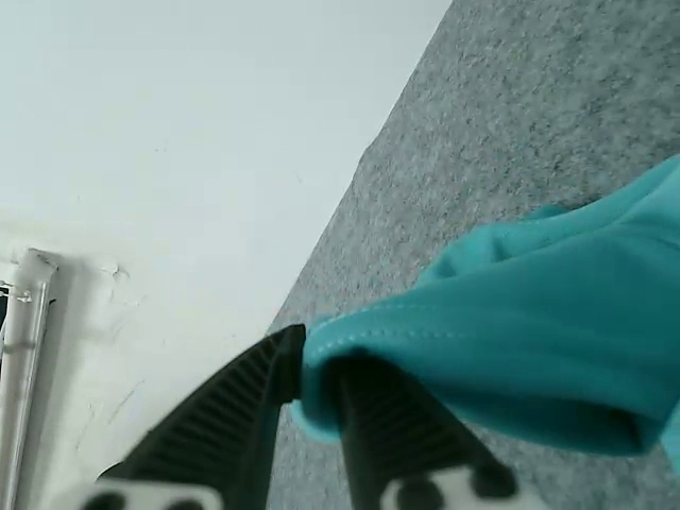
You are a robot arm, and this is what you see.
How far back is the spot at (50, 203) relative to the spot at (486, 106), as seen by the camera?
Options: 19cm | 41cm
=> 19cm
